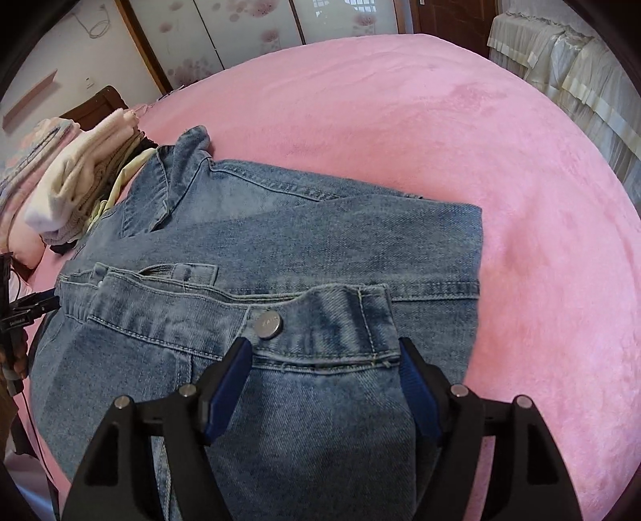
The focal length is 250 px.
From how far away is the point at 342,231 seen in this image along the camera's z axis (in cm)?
13.9

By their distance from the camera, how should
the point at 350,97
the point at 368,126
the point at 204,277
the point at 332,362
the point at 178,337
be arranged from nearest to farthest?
the point at 332,362 < the point at 178,337 < the point at 204,277 < the point at 368,126 < the point at 350,97

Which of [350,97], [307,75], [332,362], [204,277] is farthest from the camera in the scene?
[307,75]

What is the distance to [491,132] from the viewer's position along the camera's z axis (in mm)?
171

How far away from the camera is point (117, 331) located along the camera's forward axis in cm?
13.0

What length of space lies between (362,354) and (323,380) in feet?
0.069

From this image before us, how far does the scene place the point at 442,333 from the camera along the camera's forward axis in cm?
10.0

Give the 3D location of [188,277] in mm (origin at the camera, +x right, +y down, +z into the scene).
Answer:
(-92, 1, 152)

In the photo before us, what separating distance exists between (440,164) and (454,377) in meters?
0.152

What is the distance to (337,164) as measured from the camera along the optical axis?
0.606ft

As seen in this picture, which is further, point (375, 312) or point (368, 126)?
point (368, 126)

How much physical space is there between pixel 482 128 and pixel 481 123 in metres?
0.014

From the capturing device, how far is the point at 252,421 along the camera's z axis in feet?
0.316

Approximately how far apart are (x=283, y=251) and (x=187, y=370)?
0.296ft

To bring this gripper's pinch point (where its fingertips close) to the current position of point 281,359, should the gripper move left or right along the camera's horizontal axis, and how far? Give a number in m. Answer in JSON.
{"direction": "left", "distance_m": 0.020}

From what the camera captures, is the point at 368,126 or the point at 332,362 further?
the point at 368,126

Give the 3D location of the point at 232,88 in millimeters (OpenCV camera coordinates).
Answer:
(-239, -503, 484)

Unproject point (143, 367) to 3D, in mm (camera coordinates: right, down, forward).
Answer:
(-113, 58, 116)

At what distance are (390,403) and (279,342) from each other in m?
0.058

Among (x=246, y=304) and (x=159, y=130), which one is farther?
(x=159, y=130)

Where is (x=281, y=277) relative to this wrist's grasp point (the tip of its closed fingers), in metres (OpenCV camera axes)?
(-0.024, -0.035, 0.007)

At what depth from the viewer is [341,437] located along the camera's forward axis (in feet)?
0.285

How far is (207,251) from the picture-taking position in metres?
0.162

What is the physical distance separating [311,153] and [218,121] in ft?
0.890

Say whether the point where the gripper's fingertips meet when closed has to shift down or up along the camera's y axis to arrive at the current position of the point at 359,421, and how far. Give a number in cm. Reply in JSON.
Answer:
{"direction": "down", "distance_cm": 2.4}

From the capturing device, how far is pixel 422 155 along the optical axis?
0.555 ft

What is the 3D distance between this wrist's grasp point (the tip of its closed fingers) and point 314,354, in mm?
24
